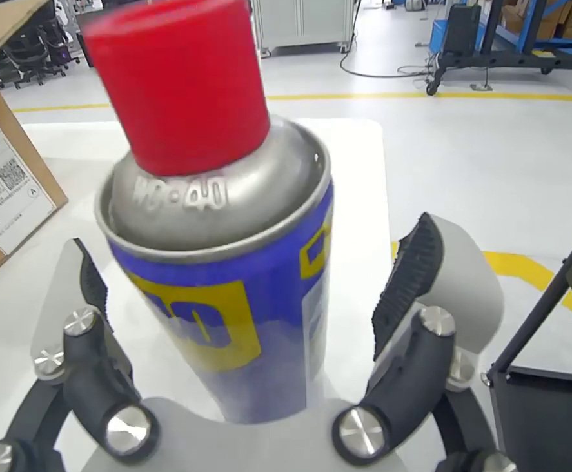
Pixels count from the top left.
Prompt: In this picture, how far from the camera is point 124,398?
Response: 66 millimetres

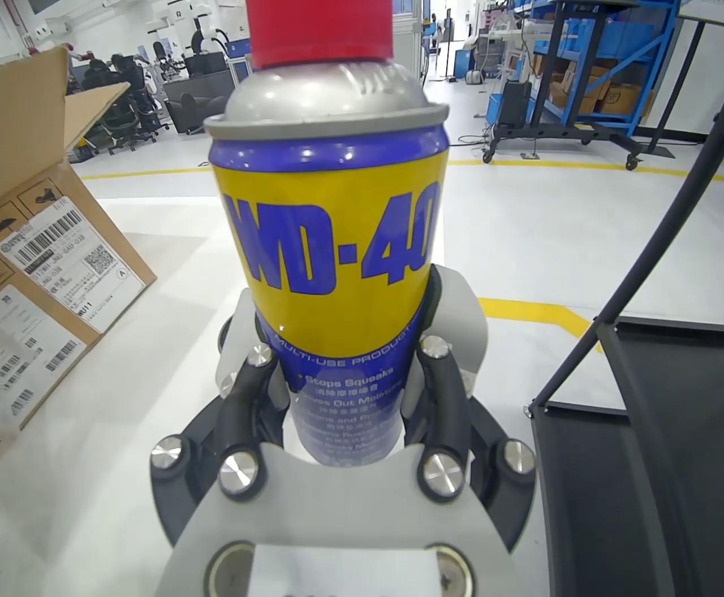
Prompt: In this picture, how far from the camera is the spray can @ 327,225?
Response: 60 millimetres

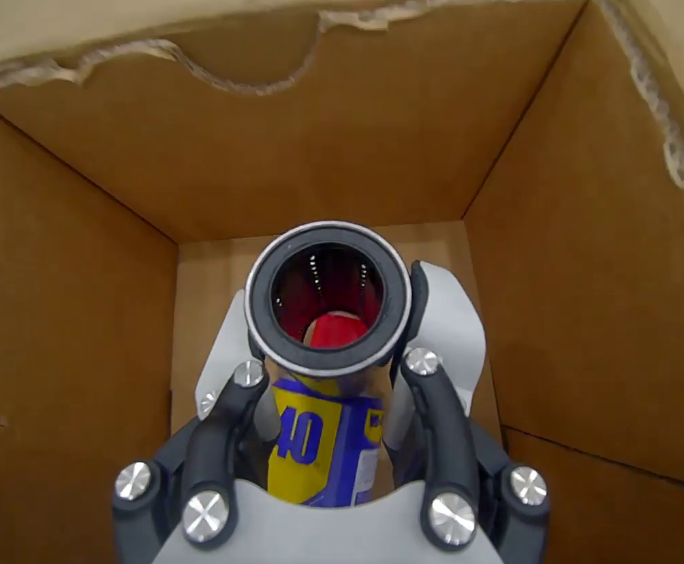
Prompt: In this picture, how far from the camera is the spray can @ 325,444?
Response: 134 millimetres

